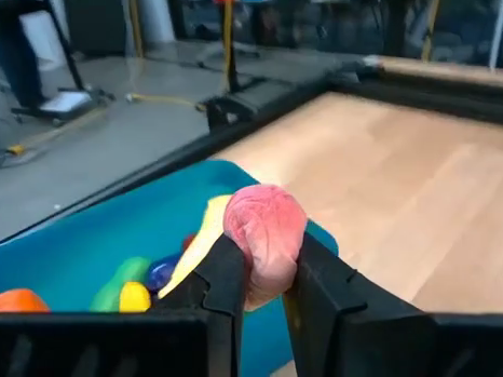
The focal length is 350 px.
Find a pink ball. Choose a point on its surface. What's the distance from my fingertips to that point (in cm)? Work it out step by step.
Where the fingertips would meet: pixel (262, 247), depth ≈ 11.0 cm
Pink ball: pixel (266, 218), depth ≈ 8.4 cm
Forward = object depth - fingertip depth = 8.4 - 11.0 = -2.6 cm
Right of the fingertips ≈ -0.1 cm
Down from the fingertips ≈ -1.1 cm
Distance = √(forward² + right² + down²) = √((-2.6)² + (-0.1)² + (-1.1)²) = 2.8 cm
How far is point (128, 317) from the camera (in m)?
0.04
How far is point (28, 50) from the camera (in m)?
2.98
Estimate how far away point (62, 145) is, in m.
2.67
